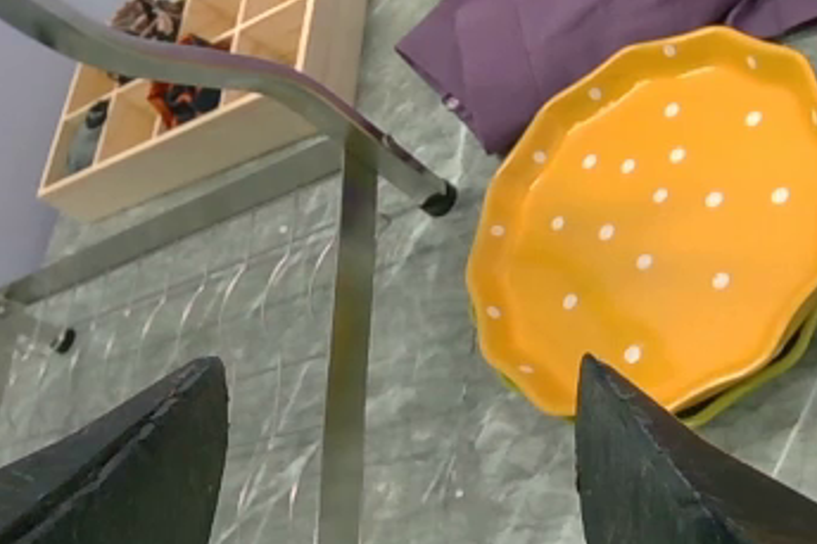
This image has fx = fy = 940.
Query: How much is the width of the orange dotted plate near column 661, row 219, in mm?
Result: 191
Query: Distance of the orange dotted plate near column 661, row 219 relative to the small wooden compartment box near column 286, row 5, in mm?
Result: 361
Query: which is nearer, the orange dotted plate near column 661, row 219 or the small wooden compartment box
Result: orange dotted plate
